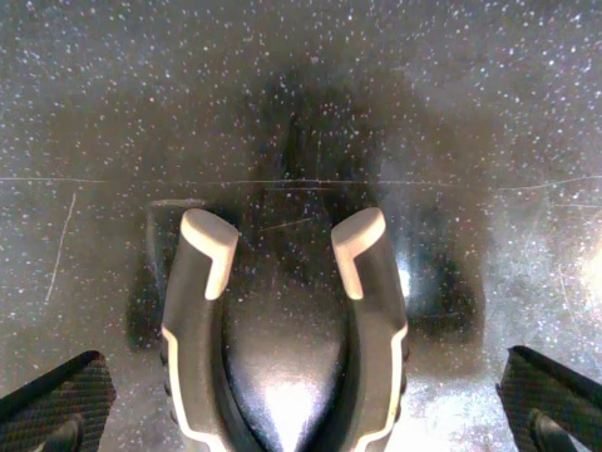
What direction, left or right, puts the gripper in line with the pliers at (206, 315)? Left
